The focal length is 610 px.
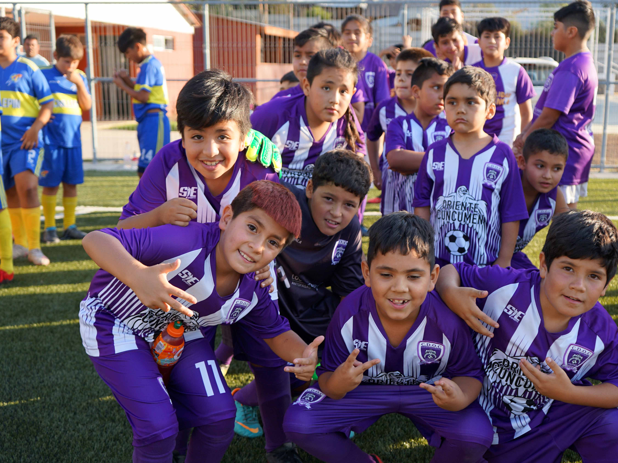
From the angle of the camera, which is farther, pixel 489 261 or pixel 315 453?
pixel 489 261

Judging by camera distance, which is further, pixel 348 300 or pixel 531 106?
pixel 531 106

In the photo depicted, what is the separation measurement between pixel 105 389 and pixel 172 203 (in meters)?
1.42

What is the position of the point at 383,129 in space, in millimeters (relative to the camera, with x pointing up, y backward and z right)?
(798, -4707, 584)

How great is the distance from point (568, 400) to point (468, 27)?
10730 mm

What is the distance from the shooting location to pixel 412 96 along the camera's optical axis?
4422mm

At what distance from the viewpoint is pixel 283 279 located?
3170 mm

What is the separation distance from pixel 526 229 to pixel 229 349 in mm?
1745

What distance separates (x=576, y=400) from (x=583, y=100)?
281 cm

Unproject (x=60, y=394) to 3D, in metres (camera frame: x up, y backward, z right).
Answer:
(-0.86, -3.27, -1.30)

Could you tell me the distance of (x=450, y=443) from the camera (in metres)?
2.25

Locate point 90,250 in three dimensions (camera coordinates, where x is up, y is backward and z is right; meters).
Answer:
(-0.06, -2.11, -0.74)

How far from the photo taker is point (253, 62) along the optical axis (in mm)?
11263

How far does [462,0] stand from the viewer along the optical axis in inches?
386

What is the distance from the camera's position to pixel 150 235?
2.22 metres

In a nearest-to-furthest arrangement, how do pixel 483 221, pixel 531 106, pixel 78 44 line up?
1. pixel 483 221
2. pixel 531 106
3. pixel 78 44

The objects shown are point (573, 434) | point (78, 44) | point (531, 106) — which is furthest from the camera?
point (78, 44)

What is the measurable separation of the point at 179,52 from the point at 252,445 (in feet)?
45.1

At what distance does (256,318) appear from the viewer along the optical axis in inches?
98.9

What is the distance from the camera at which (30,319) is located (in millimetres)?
4362

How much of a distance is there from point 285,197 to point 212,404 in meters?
0.83

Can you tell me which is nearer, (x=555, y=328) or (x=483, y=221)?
(x=555, y=328)

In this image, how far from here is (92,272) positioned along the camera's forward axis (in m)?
5.53
